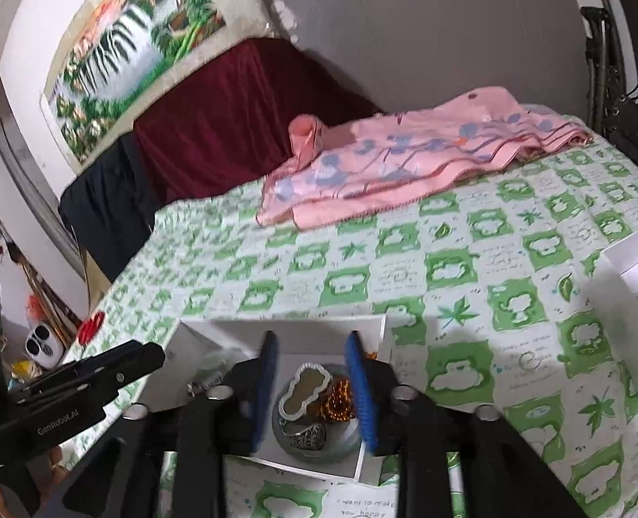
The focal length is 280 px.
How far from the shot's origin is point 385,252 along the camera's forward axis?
26.3 centimetres

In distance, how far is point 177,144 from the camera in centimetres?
55.9

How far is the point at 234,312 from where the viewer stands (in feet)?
0.93

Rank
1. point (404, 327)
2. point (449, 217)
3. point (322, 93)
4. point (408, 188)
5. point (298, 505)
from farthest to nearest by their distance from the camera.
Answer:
point (322, 93), point (408, 188), point (449, 217), point (404, 327), point (298, 505)

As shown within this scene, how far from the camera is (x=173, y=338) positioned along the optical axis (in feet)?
0.72

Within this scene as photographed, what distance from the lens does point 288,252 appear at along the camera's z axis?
0.33 meters

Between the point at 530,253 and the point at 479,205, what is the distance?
0.281ft

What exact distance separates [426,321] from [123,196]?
0.97m

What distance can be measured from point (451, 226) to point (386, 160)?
6.45 inches

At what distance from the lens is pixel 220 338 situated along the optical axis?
23.2 centimetres

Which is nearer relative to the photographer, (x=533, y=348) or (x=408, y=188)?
(x=533, y=348)

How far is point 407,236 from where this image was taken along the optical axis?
267 millimetres

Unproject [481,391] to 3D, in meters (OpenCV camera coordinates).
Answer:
(0.099, 0.078, 0.135)

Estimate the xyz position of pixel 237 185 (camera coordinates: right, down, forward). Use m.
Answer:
(-0.177, -0.163, 0.586)

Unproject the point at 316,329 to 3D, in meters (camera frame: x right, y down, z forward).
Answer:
(-0.001, 0.046, 0.179)

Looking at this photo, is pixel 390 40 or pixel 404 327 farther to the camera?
pixel 390 40

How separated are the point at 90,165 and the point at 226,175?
0.68 metres

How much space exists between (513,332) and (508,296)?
32 millimetres

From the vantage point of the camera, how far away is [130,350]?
15.2 centimetres

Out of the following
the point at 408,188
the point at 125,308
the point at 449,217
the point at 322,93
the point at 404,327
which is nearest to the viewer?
the point at 404,327

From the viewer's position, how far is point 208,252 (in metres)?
0.41

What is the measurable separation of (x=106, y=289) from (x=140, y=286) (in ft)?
2.34

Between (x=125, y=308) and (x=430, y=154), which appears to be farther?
(x=125, y=308)
